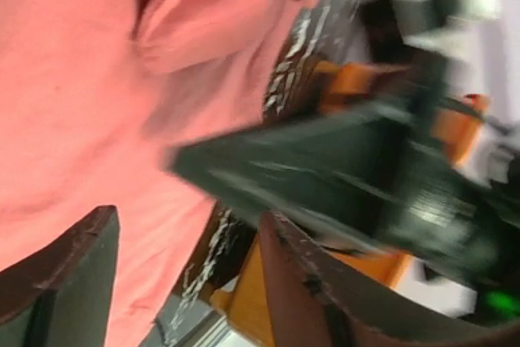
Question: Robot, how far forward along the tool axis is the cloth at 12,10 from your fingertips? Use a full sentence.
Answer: The along-axis distance from the fingertips to the cloth at 12,10 works out to 0.056 m.

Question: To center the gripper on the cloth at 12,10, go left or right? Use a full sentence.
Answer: Compared with the jaws, the cloth at 12,10 is off to the left.

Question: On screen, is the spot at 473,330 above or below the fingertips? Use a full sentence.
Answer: In the photo, the spot at 473,330 is below the fingertips.

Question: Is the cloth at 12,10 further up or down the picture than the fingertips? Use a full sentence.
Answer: In the picture, the cloth at 12,10 appears further up.

